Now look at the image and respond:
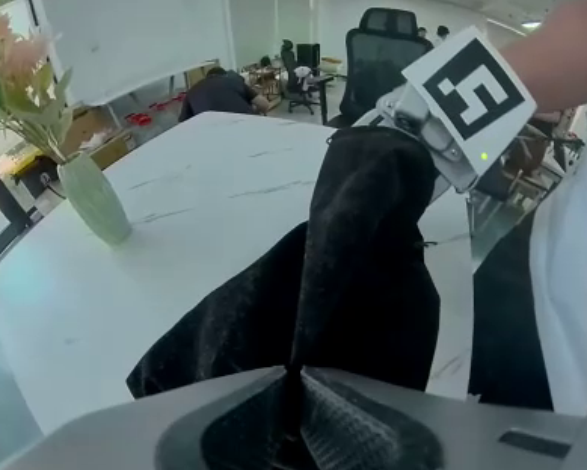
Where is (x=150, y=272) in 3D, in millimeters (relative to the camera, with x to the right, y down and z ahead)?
(-171, 43, 244)

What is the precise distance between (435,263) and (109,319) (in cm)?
38.3

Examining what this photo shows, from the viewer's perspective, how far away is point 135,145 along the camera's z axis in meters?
1.579

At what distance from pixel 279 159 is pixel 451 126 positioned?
1.034 ft

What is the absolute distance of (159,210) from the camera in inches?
12.65

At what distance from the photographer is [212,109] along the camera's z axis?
1.443m

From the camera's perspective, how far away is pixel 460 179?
0.168m

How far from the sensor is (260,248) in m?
0.268

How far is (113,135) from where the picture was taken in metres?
1.475

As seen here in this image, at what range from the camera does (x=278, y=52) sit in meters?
3.909

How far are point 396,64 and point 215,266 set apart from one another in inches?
61.22

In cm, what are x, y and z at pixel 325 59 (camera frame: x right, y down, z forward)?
(69.0, -389.0, 442.5)

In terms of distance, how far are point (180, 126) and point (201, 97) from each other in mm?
1125

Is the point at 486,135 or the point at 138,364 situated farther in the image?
the point at 138,364

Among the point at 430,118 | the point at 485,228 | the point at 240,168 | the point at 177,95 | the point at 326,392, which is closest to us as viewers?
the point at 326,392

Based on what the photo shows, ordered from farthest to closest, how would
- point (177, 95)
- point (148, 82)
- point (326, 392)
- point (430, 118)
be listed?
point (177, 95)
point (148, 82)
point (430, 118)
point (326, 392)

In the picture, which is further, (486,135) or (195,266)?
(195,266)

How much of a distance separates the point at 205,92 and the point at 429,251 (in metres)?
1.732

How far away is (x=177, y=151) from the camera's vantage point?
1.508ft

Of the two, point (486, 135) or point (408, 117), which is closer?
point (486, 135)

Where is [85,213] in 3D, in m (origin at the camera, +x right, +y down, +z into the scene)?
(-0.251, -0.031, 0.221)

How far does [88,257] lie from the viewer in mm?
260

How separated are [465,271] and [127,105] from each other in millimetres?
2543
